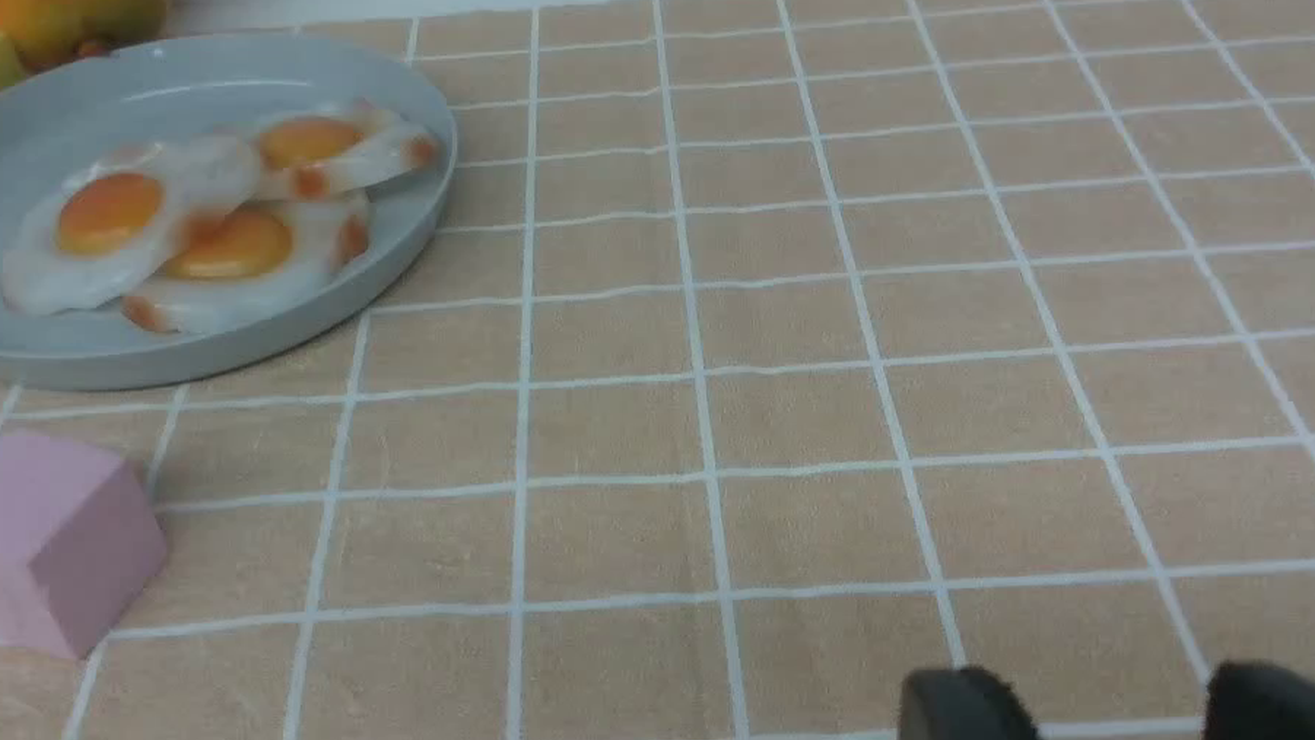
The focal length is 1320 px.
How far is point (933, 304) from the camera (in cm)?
37.4
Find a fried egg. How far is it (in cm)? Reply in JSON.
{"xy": [336, 149], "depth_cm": 43.3}
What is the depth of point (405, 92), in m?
0.458
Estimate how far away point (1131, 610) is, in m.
0.288
